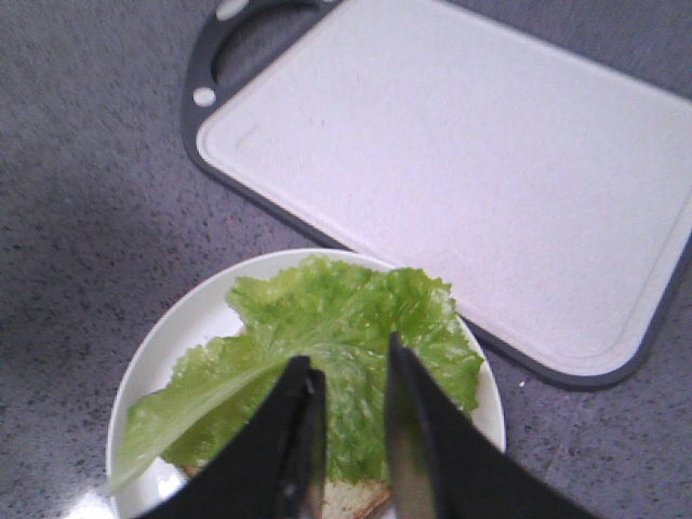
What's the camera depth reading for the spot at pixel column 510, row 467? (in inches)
2.8 inches.

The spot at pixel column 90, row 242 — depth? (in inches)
13.0 inches.

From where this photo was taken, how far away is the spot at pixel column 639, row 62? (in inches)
16.8 inches.

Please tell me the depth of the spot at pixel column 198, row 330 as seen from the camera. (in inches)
11.3 inches.

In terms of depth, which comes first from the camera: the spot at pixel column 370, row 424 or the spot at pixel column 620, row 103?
The spot at pixel column 370, row 424.

